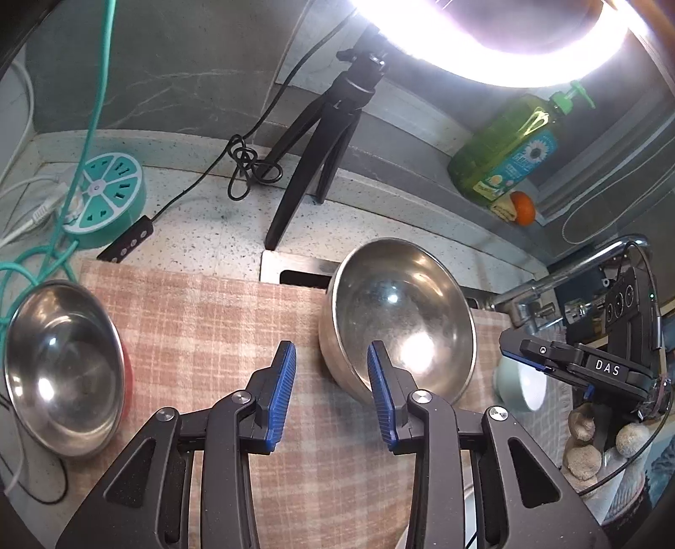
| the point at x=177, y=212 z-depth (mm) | 242 |
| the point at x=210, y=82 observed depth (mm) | 179 |
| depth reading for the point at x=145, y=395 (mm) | 139 |
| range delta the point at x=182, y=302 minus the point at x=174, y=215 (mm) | -56 |
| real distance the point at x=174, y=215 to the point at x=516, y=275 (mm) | 693 |
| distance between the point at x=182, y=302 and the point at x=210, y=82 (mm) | 213 |
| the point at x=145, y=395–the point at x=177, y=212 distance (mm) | 191 |
